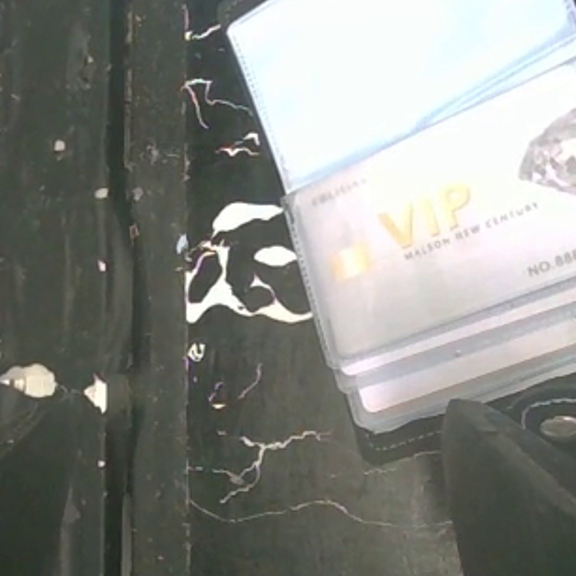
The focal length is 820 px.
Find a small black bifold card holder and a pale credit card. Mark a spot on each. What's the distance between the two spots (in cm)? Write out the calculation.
Small black bifold card holder: pixel (507, 272), depth ~ 21.5 cm
Pale credit card: pixel (479, 211), depth ~ 22.0 cm
Gap across the image ~ 1.8 cm
Depth gap = 22.0 - 21.5 = 0.5 cm
Distance = sqrt(gap across the image**2 + depth gap**2) = sqrt(1.8**2 + 0.5**2) = 1.9 cm
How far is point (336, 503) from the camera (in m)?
0.247
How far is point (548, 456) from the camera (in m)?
0.111
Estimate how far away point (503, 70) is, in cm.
22.2
